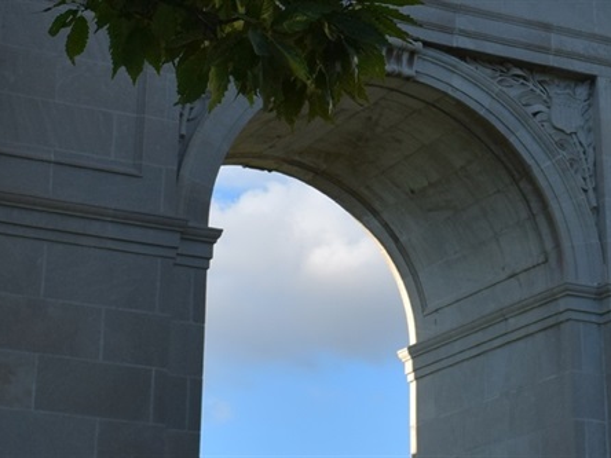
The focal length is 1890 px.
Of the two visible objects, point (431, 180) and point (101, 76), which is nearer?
point (101, 76)

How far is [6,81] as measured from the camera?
19658mm

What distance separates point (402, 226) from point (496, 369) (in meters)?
3.05

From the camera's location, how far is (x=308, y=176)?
85.9 feet

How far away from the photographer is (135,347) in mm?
19200

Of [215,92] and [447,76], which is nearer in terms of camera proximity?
[215,92]

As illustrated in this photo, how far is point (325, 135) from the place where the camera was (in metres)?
24.5

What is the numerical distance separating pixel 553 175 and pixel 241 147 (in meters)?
4.53

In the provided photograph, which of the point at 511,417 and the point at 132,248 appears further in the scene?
the point at 511,417

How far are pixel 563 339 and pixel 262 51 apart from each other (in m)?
12.1

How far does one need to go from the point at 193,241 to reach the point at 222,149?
124 centimetres

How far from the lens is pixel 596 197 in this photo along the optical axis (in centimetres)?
2267

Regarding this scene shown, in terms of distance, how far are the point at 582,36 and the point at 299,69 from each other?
43.3 feet

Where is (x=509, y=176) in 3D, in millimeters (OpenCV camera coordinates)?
(2516, -645, 23186)

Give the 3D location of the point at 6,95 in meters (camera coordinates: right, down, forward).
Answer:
(-3.07, -1.37, 19.60)

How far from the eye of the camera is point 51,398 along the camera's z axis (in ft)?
61.1

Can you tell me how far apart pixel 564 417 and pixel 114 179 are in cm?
603

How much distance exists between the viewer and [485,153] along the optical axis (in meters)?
23.2

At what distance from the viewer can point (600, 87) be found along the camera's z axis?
911 inches

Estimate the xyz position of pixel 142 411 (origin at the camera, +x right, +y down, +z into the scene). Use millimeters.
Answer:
(-1630, 1832, 19008)

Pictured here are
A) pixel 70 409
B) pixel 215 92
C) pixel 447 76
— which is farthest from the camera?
pixel 447 76

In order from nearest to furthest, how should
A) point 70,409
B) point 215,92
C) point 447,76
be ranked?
1. point 215,92
2. point 70,409
3. point 447,76

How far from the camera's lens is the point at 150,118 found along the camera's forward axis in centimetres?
2020
